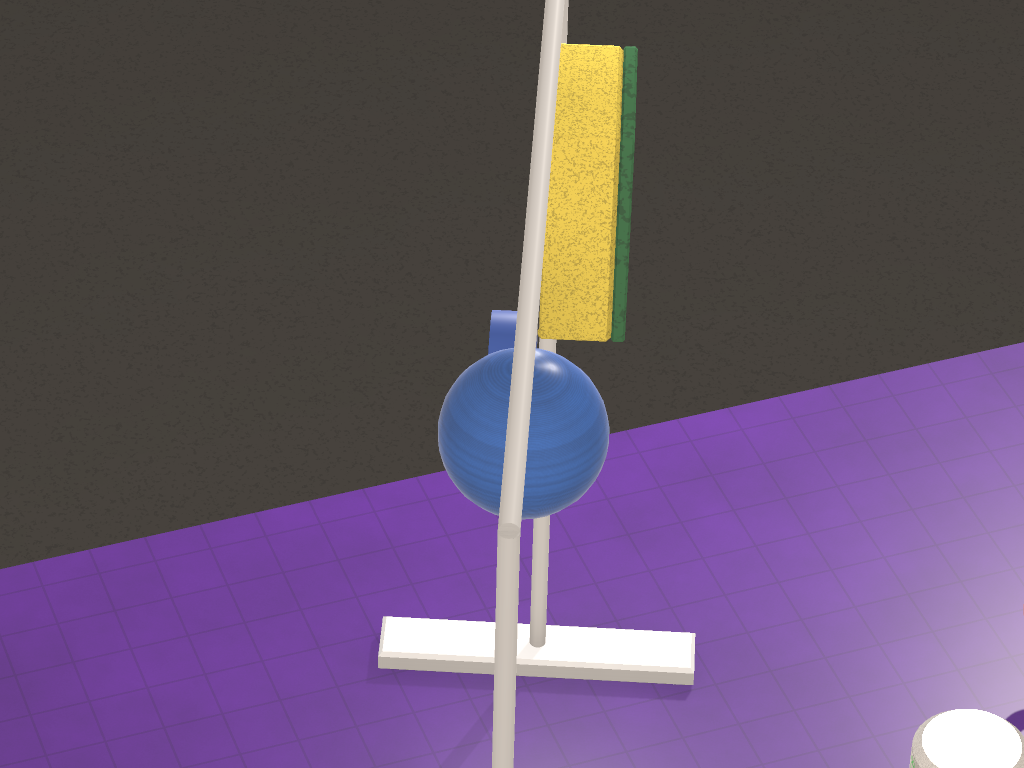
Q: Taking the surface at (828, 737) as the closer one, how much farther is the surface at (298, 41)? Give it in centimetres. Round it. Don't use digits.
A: one hundred seventy-seven centimetres
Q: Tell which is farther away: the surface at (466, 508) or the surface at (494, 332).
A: the surface at (466, 508)
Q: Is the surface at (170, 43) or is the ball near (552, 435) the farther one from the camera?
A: the surface at (170, 43)
